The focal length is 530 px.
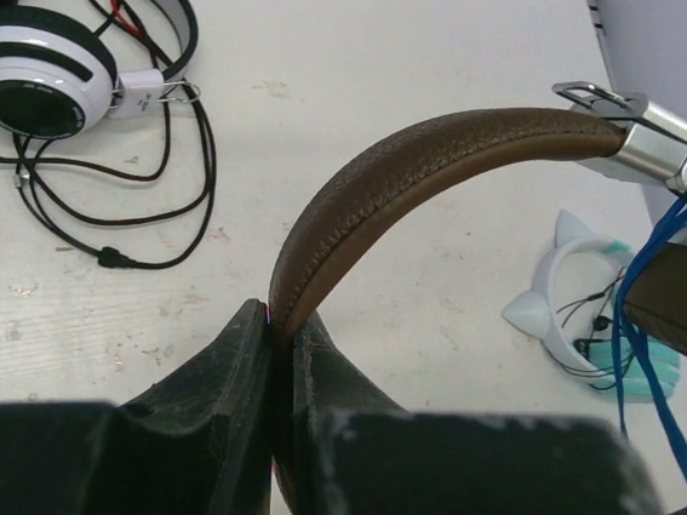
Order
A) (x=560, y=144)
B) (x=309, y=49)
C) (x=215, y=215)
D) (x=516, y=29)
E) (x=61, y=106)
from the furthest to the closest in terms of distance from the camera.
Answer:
(x=516, y=29) > (x=309, y=49) > (x=215, y=215) > (x=61, y=106) > (x=560, y=144)

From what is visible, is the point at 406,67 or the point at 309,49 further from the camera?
the point at 406,67

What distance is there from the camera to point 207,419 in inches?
2.62

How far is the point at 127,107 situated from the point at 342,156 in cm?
21.2

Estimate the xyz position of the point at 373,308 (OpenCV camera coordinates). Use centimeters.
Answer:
(2.8, 4.8, 50.1)

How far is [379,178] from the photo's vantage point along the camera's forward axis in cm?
11.7

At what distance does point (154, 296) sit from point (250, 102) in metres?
0.204

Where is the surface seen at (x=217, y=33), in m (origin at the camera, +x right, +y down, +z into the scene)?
(-0.120, -0.213, 0.487)

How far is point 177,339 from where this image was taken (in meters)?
0.411

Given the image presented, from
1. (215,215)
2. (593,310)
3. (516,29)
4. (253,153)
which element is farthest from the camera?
(516,29)

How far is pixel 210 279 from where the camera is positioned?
434 millimetres

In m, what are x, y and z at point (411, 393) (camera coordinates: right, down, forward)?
(0.063, 0.127, 0.500)

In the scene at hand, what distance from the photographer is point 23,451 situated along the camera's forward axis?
31 millimetres

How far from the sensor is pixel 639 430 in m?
0.628

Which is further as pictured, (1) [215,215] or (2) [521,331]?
(2) [521,331]

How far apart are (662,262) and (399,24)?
20.27 inches

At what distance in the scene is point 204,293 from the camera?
0.429m

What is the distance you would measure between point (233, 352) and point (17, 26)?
1.053ft

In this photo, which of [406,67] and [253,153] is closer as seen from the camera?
[253,153]

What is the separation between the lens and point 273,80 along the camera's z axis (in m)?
0.506

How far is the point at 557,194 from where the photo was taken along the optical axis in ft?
2.152

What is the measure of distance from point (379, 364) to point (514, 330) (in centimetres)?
17.2

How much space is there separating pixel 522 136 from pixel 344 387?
7.0 centimetres
